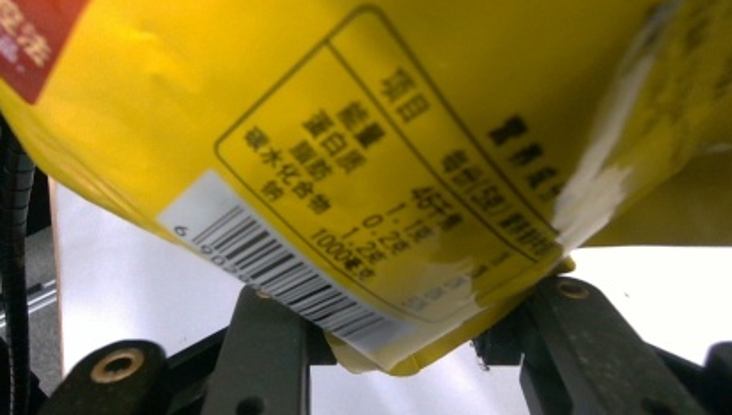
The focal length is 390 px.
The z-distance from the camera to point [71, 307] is 7.7 inches.
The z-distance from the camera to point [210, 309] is 7.3 inches.
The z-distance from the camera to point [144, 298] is 7.6 inches.
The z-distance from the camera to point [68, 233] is 9.2 inches.
